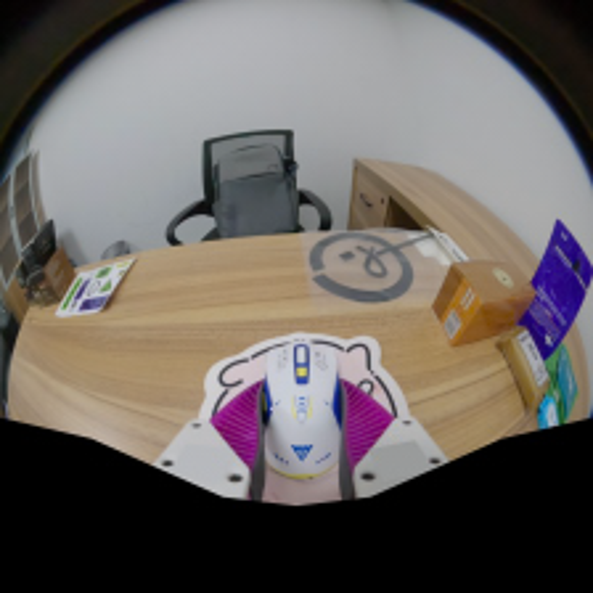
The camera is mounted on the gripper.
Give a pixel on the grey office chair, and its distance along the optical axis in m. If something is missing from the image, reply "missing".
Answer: (252,186), 0.830 metres
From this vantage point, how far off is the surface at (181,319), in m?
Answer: 0.265 metres
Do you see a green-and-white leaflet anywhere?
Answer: yes
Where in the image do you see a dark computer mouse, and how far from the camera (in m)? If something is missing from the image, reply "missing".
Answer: missing
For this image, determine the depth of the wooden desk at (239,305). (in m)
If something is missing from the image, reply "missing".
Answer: 0.280 metres
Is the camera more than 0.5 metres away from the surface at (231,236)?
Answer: yes
